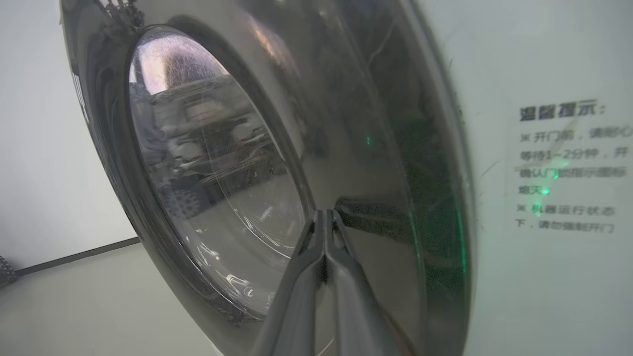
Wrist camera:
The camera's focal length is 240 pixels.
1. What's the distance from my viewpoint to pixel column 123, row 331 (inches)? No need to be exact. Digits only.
30
